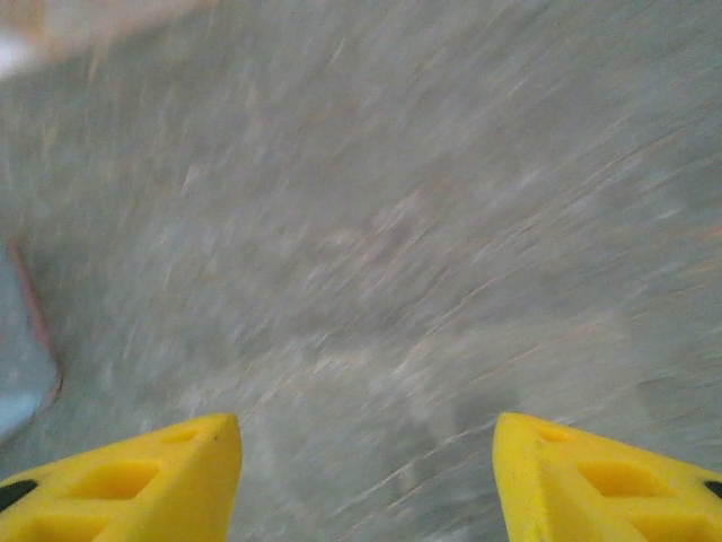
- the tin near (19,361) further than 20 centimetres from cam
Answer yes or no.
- yes
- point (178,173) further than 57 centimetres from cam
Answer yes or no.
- no
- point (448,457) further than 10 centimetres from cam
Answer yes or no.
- yes
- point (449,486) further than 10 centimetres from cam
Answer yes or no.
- yes
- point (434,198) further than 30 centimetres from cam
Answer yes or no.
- no
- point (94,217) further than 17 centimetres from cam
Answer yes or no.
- yes
